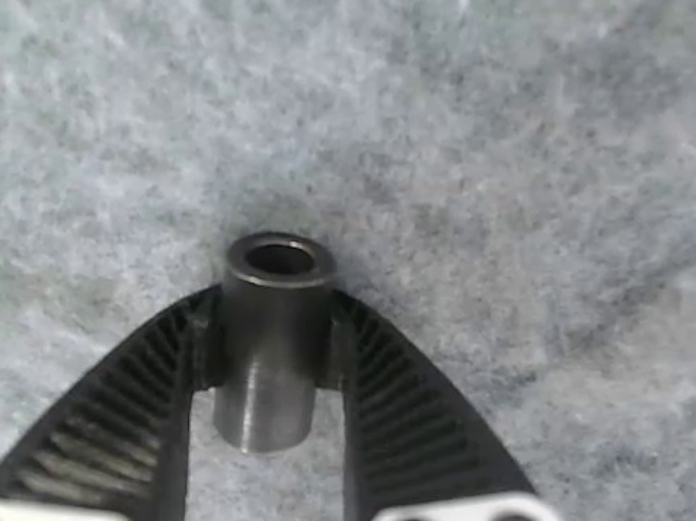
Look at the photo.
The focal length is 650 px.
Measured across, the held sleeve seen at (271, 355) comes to 1.9 cm.
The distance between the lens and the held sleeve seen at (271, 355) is 10.5 cm.
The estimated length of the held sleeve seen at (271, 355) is 3.8 cm.
